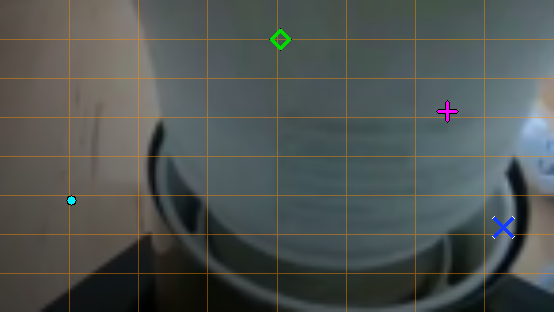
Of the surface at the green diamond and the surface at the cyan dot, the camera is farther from the surface at the cyan dot.
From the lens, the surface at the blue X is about 73 millimetres away.
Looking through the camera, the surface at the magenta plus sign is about 54 millimetres away.
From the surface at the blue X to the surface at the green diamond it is 39 millimetres.
